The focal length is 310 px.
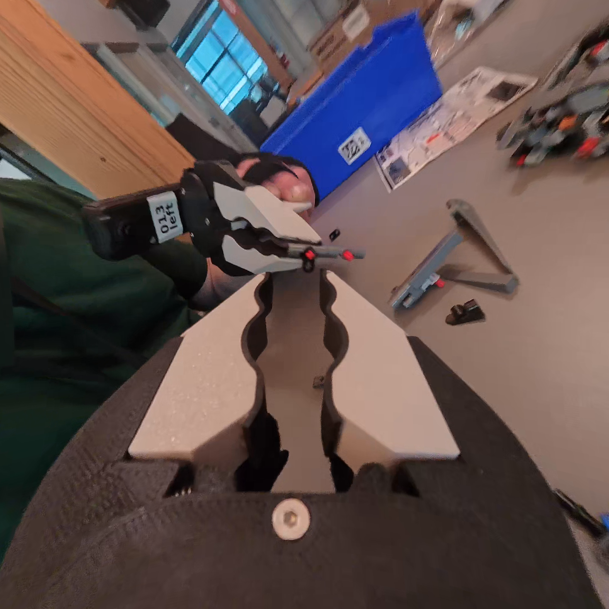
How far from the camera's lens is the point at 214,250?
27.1 centimetres

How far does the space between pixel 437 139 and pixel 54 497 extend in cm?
43.7

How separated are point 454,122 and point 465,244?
213 millimetres

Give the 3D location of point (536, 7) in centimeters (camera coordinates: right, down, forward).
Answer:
(29.4, -37.7, 40.5)

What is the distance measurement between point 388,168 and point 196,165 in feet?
0.855

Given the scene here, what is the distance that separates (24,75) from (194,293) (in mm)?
540

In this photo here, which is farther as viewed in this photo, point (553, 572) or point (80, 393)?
point (80, 393)

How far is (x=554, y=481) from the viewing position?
0.431 ft

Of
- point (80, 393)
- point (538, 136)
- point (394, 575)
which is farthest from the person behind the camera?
point (80, 393)

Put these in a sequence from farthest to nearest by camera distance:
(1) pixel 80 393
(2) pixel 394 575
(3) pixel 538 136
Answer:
(1) pixel 80 393, (3) pixel 538 136, (2) pixel 394 575

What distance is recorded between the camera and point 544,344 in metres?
0.165

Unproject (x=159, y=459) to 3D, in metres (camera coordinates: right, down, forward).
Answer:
(-0.029, 0.031, 0.061)

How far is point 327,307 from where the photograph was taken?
11.7 cm

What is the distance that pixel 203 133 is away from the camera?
1.361 m

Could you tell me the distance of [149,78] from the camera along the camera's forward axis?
13.288 feet

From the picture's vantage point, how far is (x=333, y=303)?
0.357 ft

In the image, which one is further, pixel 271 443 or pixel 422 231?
pixel 422 231

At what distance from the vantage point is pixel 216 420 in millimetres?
68

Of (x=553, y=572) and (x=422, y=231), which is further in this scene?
(x=422, y=231)

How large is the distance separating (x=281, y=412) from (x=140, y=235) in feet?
0.625

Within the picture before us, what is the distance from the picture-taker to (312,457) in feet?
0.715

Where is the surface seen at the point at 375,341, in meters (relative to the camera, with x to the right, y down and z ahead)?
(0.021, 0.011, 0.092)

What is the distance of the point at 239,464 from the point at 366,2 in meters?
1.049
